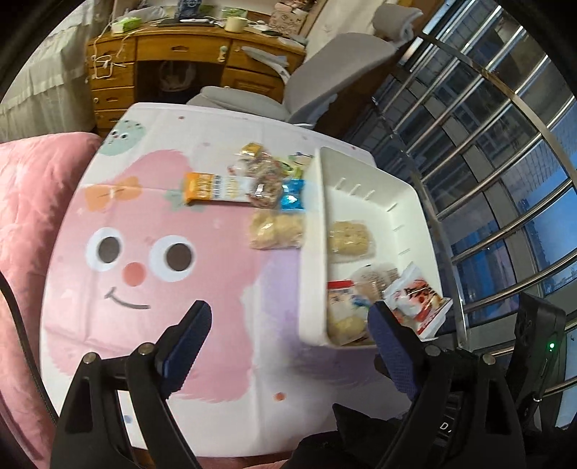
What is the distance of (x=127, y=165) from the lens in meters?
0.30

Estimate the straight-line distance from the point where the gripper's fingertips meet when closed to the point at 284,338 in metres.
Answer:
0.18

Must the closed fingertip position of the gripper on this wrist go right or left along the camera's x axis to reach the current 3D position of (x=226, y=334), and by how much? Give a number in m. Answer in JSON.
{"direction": "left", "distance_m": 0.078}

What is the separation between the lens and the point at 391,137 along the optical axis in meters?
0.62

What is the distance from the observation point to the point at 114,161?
29.6cm

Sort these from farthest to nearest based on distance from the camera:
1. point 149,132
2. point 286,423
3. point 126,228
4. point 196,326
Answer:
1. point 149,132
2. point 126,228
3. point 286,423
4. point 196,326

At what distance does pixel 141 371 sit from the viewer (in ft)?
0.19

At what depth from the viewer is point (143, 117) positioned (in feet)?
1.18

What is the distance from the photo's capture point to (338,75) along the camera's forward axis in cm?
47.1

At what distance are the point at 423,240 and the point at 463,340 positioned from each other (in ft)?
0.82

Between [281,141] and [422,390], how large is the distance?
0.50m

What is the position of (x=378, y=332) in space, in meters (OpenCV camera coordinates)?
(0.045, 0.043, 0.097)

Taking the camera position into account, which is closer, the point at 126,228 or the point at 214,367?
the point at 214,367

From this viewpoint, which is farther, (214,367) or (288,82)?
(288,82)

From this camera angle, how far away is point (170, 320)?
0.797 feet

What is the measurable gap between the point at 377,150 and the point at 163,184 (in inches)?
27.45

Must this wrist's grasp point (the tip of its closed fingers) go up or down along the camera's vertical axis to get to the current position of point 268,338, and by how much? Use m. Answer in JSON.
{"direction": "down", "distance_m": 0.091}

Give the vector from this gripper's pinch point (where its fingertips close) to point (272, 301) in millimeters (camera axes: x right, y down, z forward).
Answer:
(-20, 44, 172)

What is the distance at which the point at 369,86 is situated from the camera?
0.67 meters

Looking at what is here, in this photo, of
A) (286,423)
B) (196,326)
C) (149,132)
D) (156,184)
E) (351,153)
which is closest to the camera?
(196,326)

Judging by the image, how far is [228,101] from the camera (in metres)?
0.45

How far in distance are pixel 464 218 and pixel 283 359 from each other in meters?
0.49

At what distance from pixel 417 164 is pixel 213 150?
0.55 meters

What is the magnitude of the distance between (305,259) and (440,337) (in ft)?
1.37

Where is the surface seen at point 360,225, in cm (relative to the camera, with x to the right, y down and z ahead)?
(13.2, -3.5, 38.4)

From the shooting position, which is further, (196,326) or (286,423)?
(286,423)

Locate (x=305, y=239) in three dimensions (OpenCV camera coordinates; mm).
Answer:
(27, -8, 330)
